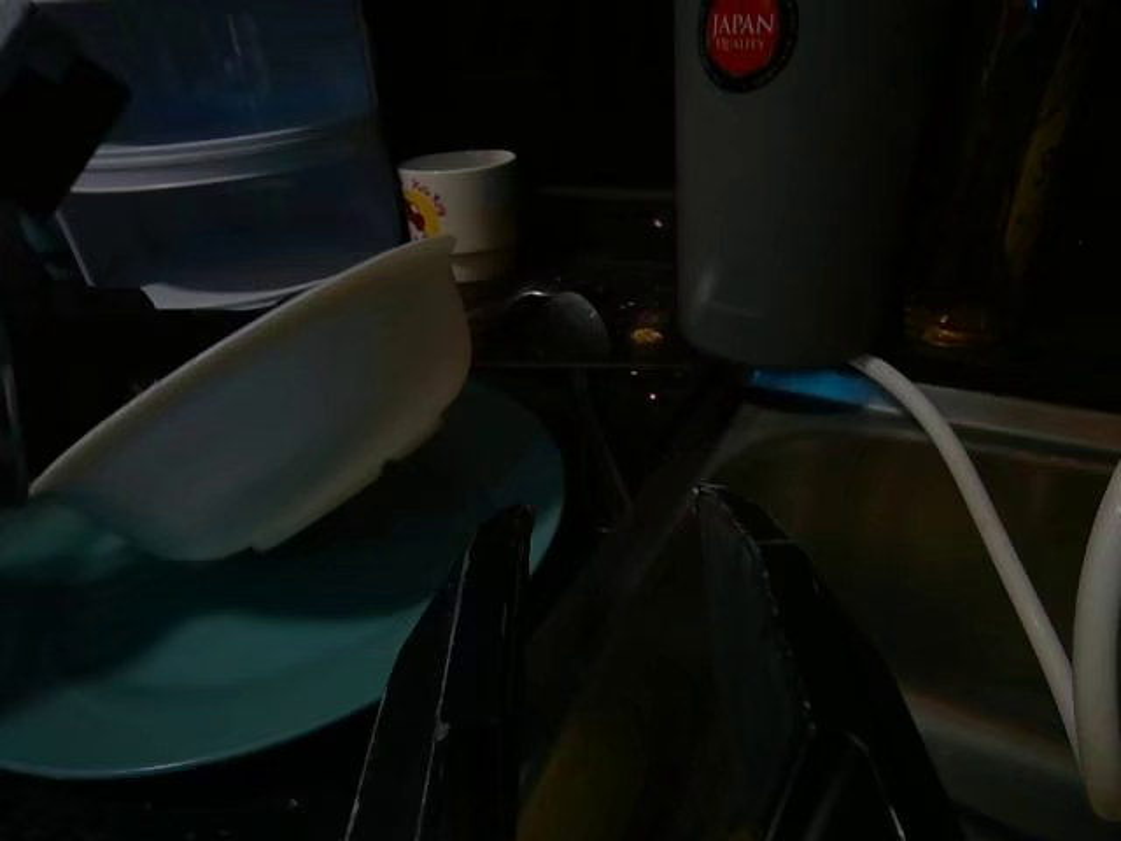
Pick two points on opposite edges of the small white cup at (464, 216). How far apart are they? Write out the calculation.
Actual size ≈ 8.0 cm
Endpoints: (407, 216), (515, 216)
Size in pixels = 515 - 407 = 108 px
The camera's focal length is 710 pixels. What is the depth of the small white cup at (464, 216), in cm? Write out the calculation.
Distance from the camera = focal length * actual size / size in pixels = 710 * 8.0 / 108 = 52.6 cm
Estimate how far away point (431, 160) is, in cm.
55.1
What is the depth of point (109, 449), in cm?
16.9
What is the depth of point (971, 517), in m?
0.332
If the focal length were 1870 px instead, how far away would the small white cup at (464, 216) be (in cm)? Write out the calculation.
Distance from the camera = focal length * actual size / size in pixels = 1870 * 8.0 / 108 = 138.5 cm
